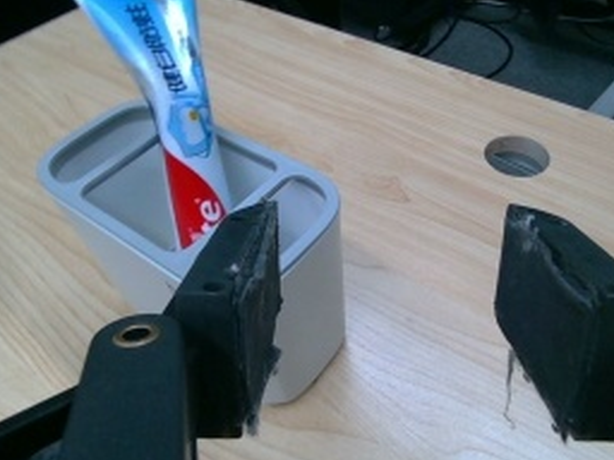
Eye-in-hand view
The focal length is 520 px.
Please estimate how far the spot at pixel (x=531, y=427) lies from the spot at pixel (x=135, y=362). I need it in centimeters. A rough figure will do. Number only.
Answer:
25
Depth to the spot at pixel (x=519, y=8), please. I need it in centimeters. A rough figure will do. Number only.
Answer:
181
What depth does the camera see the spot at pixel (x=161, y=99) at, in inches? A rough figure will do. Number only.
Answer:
9
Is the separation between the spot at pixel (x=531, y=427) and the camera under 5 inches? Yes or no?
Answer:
No.
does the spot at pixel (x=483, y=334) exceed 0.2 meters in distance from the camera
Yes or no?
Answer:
Yes.
